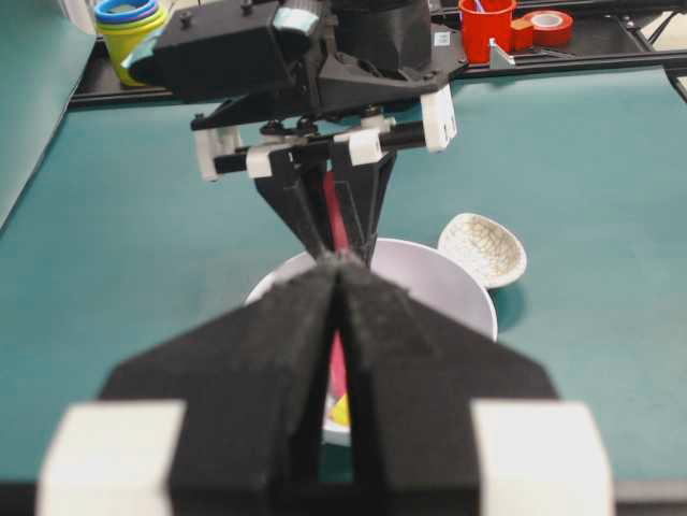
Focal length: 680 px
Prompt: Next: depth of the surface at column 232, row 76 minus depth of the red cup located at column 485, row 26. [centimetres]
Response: -45.6

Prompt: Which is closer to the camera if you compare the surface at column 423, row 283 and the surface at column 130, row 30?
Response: surface at column 423, row 283

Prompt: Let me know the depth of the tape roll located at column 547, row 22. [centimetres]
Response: 78.5

